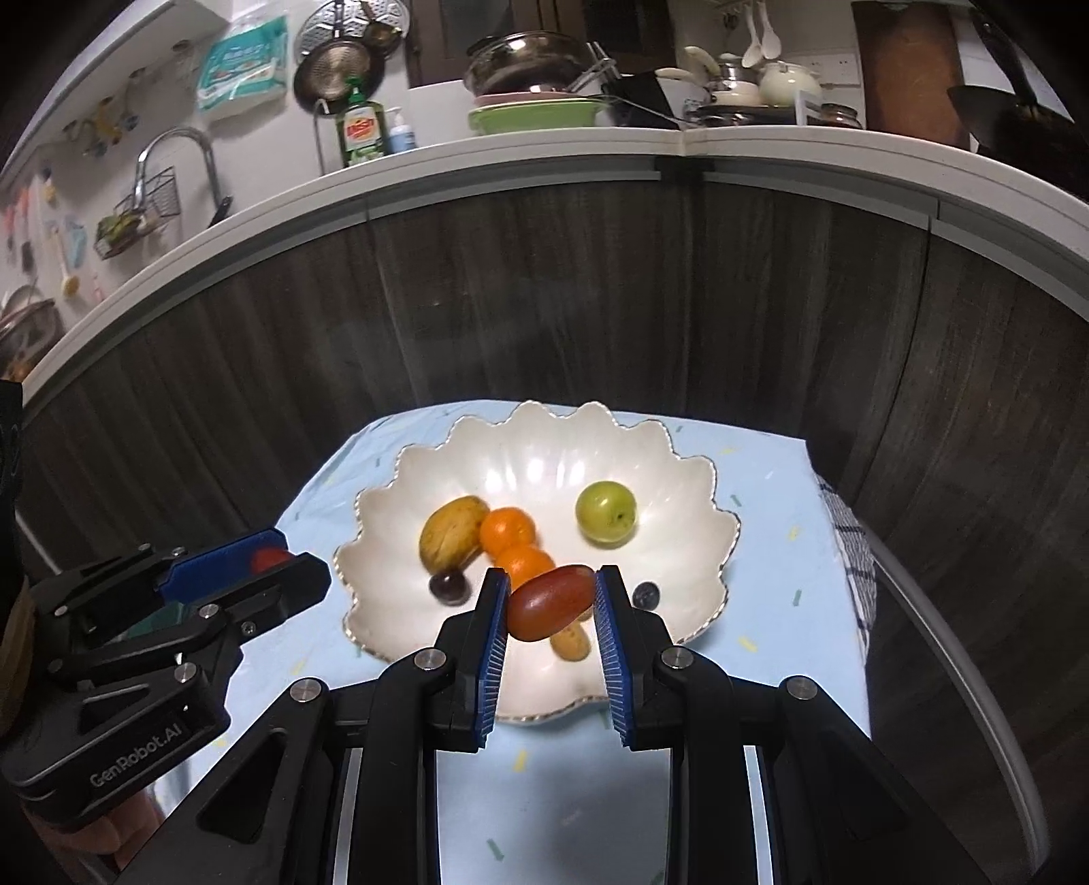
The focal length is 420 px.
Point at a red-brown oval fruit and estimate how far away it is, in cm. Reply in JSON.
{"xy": [546, 603], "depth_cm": 11.0}
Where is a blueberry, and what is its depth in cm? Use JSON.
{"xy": [644, 597], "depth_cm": 27.4}
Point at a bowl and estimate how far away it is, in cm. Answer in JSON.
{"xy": [557, 111], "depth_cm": 58.5}
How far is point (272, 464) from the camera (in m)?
0.576
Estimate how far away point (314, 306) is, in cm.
46.0
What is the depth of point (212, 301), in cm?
39.8
